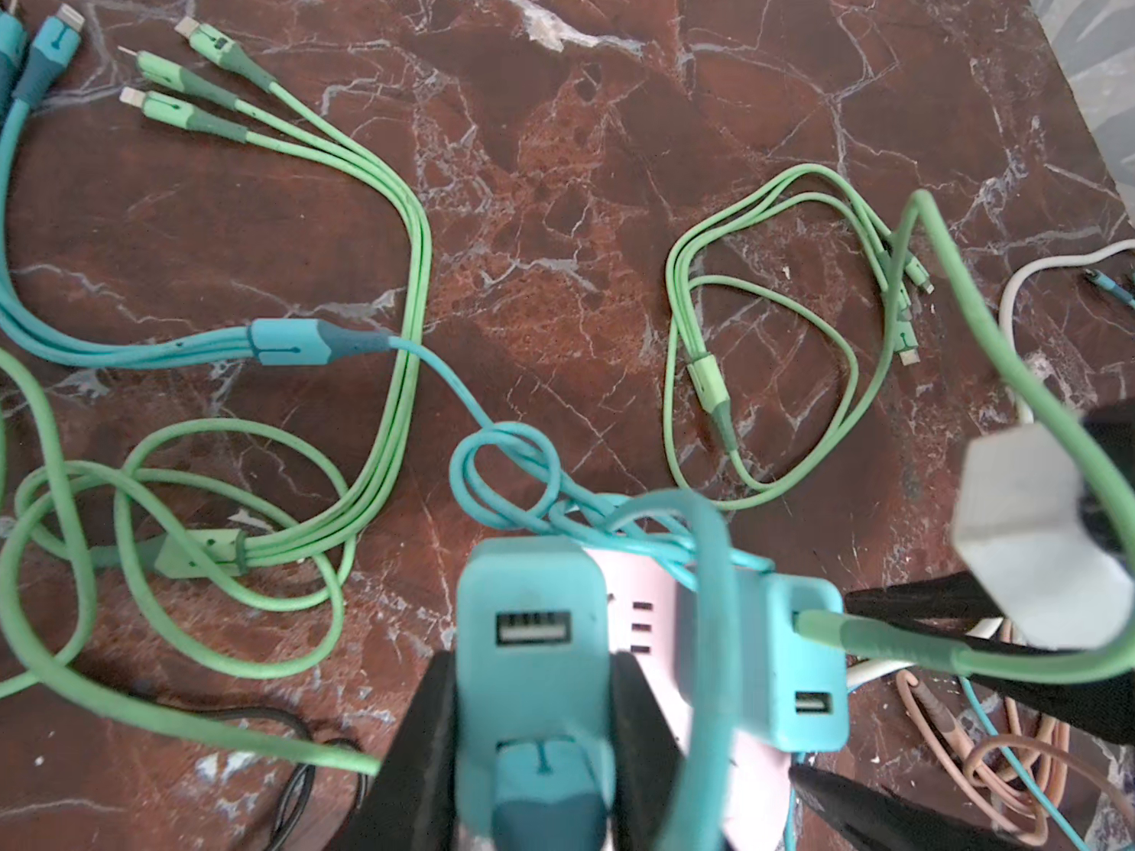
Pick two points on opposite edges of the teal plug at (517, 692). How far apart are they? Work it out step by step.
Physical span ≈ 2.4 cm
Opposite edges: (457, 692), (609, 692)
Span in pixels = 609 − 457 = 152 px
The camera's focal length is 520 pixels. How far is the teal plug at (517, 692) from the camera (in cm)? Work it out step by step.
Depth = focal length × physical span ÷ span in pixels = 520 × 2.4 ÷ 152 = 8.2 cm
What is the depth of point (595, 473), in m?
0.212
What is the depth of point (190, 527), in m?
0.166
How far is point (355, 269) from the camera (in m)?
0.200
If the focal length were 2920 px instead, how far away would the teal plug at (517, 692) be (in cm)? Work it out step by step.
Depth = focal length × physical span ÷ span in pixels = 2920 × 2.4 ÷ 152 = 46.1 cm
